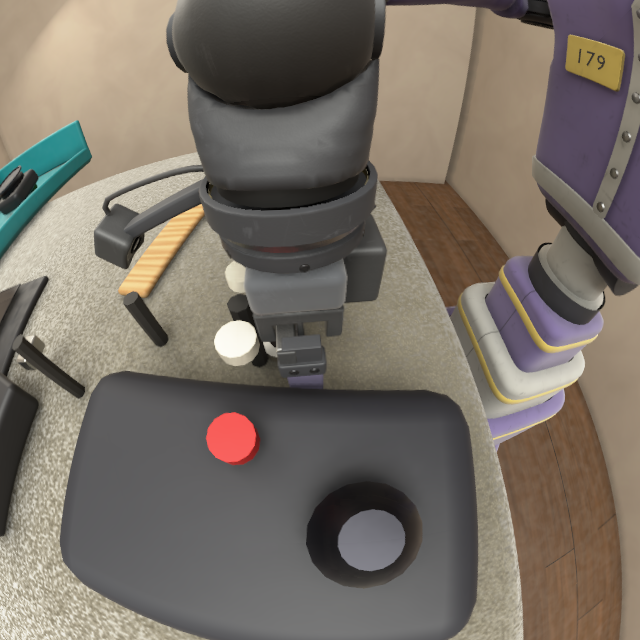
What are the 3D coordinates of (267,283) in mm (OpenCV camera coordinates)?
(-19, -13, 102)

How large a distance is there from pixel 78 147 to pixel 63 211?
1.422 feet

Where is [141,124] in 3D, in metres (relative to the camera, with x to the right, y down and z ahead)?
(-1.147, -1.256, 1.269)

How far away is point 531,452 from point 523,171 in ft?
4.427

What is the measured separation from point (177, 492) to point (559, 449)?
49.58 inches

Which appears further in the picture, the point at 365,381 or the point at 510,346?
the point at 510,346

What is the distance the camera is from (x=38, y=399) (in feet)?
0.584

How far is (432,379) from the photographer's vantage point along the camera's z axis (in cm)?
19.9

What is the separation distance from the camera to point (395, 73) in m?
1.224

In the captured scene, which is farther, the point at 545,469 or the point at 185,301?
the point at 545,469

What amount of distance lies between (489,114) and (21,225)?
2.193m

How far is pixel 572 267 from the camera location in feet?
0.749

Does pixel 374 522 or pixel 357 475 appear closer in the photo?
pixel 374 522

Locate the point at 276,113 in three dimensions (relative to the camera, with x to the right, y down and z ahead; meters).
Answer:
(-0.013, -0.060, 0.067)

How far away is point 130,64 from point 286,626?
215.4 cm

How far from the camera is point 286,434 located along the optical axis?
0.111m

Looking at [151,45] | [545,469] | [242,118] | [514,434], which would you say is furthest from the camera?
[151,45]

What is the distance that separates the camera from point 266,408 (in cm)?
12.0

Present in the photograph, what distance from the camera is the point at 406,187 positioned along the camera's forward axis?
1.819m

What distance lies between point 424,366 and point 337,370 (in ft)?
0.220

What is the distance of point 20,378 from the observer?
18.9cm

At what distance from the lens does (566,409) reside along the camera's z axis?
0.837 metres

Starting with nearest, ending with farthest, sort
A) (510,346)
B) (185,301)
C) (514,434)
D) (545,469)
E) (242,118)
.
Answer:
(242,118) < (185,301) < (510,346) < (514,434) < (545,469)
